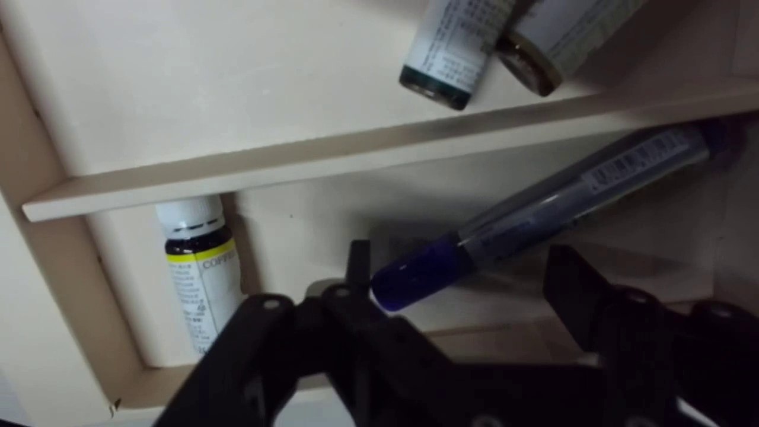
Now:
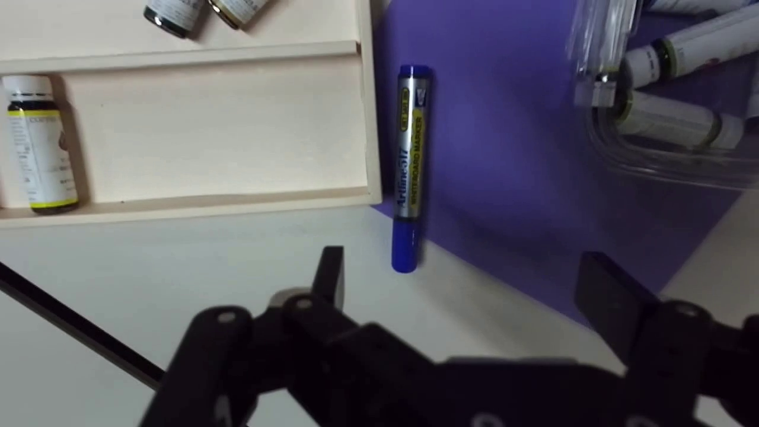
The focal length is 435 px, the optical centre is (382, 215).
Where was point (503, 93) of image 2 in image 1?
out of view
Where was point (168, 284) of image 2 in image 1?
out of view
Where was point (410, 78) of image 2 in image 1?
out of view
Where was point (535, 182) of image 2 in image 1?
out of view
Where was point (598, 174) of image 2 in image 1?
out of view
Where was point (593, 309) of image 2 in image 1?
on the gripper
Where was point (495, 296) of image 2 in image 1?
out of view
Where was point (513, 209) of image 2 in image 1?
out of view
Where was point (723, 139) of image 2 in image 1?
out of view
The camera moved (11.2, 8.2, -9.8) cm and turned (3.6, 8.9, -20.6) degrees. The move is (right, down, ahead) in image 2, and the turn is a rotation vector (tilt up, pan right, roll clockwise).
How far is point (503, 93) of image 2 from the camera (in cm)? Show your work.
Match in image 1: out of view, so can't triangulate
Estimated depth ≈ 26.8 cm
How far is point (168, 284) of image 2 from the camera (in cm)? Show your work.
Match in image 1: out of view, so can't triangulate
Estimated depth ≈ 30.1 cm
